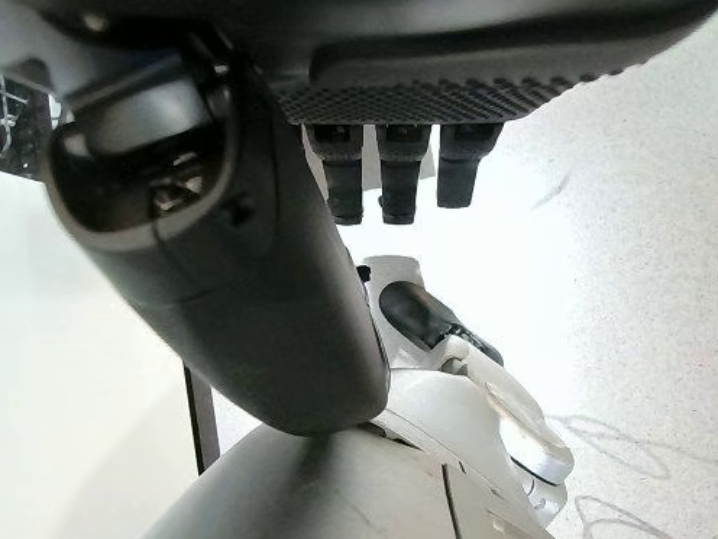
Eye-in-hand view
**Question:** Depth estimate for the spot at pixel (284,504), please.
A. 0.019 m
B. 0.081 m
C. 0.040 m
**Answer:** B

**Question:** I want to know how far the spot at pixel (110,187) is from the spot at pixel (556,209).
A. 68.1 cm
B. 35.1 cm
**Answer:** A

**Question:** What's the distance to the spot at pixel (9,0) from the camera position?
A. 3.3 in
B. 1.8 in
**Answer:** B

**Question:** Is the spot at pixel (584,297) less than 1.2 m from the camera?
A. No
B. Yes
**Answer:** B

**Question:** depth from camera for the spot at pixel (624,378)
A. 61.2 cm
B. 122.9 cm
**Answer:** A

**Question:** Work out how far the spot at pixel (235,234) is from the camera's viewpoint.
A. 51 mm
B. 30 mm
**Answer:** A

